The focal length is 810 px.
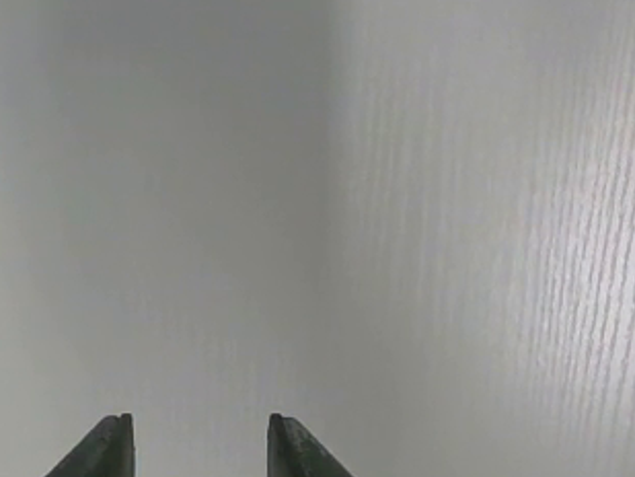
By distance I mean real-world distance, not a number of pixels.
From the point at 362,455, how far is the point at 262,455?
35 mm

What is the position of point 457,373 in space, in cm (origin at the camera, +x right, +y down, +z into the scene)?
(4.3, 4.2, 25.6)

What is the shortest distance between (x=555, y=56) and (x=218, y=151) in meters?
0.10

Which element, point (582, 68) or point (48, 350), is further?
point (48, 350)

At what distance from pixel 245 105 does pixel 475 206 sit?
74 mm

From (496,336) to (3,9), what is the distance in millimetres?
184

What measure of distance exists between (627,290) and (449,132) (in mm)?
70

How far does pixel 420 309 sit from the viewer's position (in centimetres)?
25.3

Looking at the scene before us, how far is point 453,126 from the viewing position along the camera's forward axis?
0.786 ft

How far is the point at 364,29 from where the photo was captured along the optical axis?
0.775 feet

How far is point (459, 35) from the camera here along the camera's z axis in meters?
0.23

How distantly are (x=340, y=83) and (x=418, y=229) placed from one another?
0.05 meters

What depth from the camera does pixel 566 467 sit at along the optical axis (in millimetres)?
259

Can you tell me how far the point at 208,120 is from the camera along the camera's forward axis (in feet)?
0.81

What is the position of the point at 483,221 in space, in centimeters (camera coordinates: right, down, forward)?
(4.8, -0.5, 24.5)

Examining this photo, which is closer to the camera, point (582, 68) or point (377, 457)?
point (582, 68)

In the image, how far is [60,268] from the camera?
26.5 centimetres

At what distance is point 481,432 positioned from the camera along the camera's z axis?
26.0cm

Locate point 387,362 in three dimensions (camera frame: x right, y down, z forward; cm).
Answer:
(2.1, 4.0, 25.8)

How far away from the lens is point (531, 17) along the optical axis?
0.23 metres
